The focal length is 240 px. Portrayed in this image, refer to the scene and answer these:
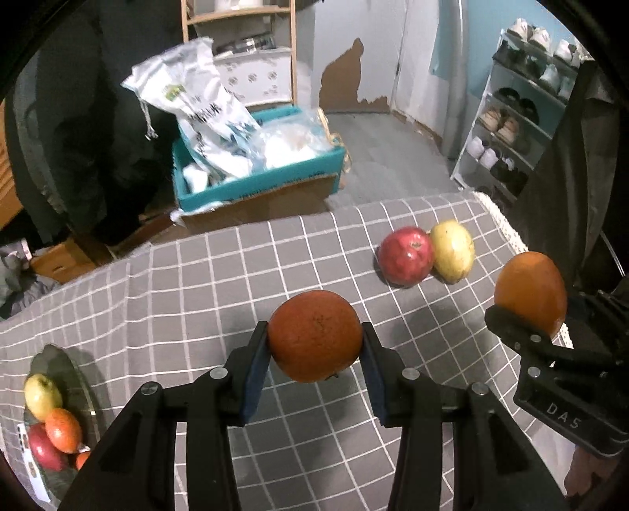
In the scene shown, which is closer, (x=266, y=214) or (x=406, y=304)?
(x=406, y=304)

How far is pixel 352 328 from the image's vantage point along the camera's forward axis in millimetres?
100

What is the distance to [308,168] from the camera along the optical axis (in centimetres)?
45.0

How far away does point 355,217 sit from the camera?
312mm

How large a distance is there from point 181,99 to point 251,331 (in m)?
0.413

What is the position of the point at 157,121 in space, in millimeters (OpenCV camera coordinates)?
(-318, -294, 349)

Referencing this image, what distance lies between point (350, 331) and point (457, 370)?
0.219 m

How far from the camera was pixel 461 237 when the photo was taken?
25.3 cm

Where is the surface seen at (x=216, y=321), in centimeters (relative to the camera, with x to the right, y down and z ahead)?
(-10.5, 6.1, 24.1)

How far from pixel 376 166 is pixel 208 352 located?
107.9 centimetres

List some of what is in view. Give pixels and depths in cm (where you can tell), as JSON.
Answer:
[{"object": "grey checked tablecloth", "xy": [197, 283], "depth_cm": 25.9}, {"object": "glass plate", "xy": [67, 366]}, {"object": "red apple", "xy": [407, 256], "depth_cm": 24.3}, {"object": "yellow fruit", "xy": [452, 252], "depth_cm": 25.4}]

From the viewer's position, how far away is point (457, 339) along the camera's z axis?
0.811 feet

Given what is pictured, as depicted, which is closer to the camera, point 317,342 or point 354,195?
point 317,342

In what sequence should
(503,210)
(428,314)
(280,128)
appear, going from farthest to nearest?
(503,210) > (280,128) > (428,314)

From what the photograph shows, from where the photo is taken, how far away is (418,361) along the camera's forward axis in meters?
0.235

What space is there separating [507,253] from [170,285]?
0.492m

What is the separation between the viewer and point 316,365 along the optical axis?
94 mm

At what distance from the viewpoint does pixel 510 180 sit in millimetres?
713
